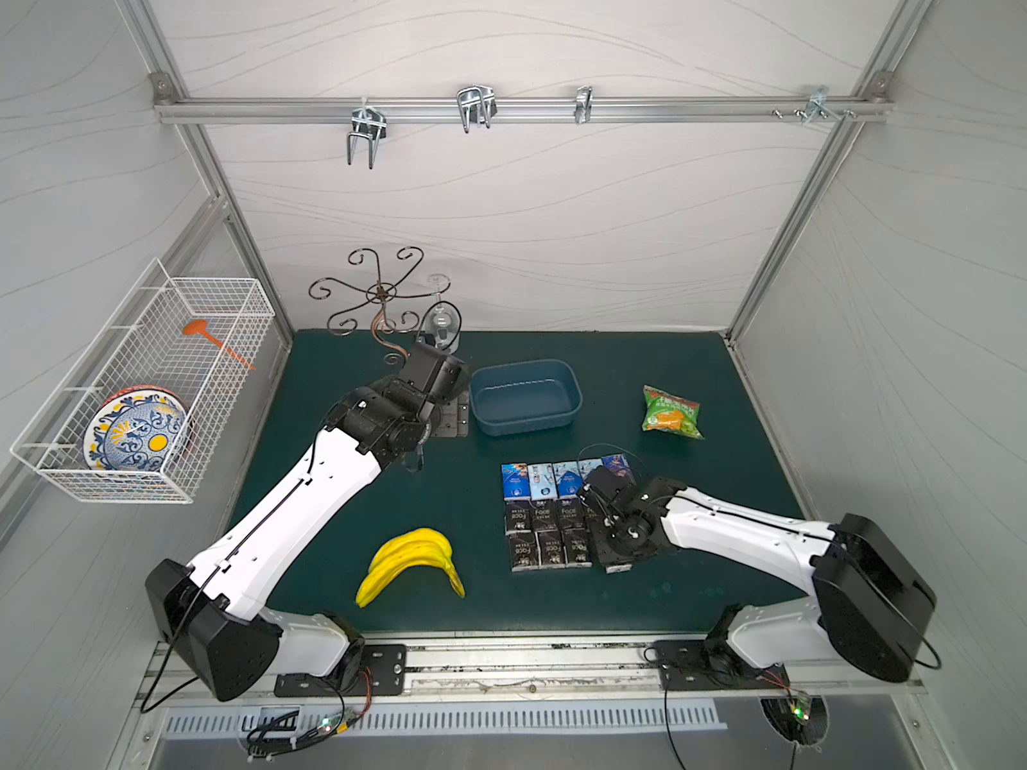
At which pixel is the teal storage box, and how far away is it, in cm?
(516, 398), 110.5 cm
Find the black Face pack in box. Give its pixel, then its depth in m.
(575, 541), 0.865 m
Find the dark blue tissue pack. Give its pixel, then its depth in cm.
(515, 476), 94.4 cm
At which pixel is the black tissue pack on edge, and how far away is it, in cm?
(523, 547), 85.6 cm
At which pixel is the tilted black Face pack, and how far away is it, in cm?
(551, 544), 86.3 cm
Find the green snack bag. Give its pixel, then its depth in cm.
(669, 414), 101.3 cm
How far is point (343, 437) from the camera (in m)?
0.481
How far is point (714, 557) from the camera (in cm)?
56.3
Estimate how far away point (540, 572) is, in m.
0.850
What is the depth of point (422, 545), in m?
0.826
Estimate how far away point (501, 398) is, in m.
1.115
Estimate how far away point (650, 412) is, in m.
1.028
